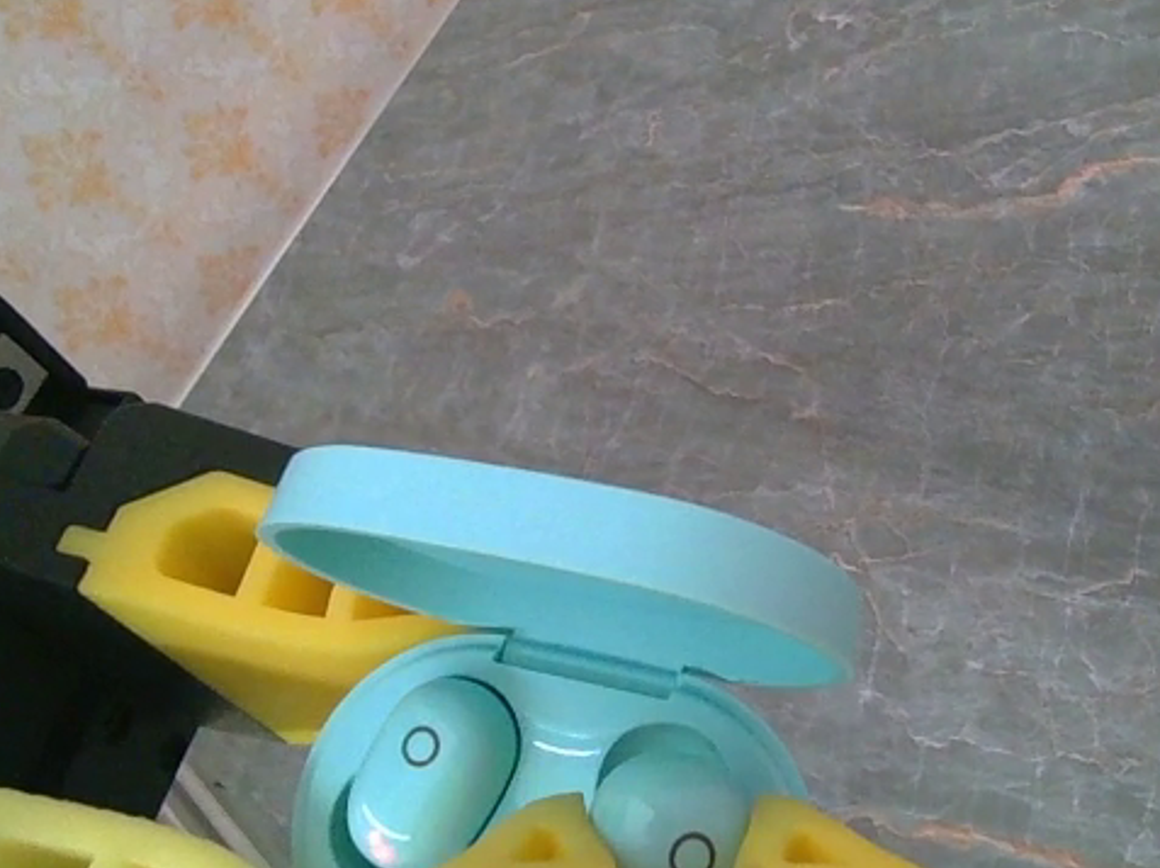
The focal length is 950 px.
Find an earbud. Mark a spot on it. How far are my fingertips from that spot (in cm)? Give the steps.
Where the fingertips would meet: pixel (694, 857), depth ≈ 9.3 cm
Earbud: pixel (429, 786), depth ≈ 9.9 cm
Ahead = object depth - fingertip depth = 9.9 - 9.3 = 0.6 cm
Right of the fingertips ≈ -2.8 cm
Down from the fingertips ≈ -0.5 cm
Straight-line distance = √(ahead² + right² + down²) = √(0.6² + (-2.8)² + (-0.5)²) = 2.9 cm
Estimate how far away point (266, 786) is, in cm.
45.3
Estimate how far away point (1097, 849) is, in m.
0.293
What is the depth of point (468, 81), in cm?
59.6
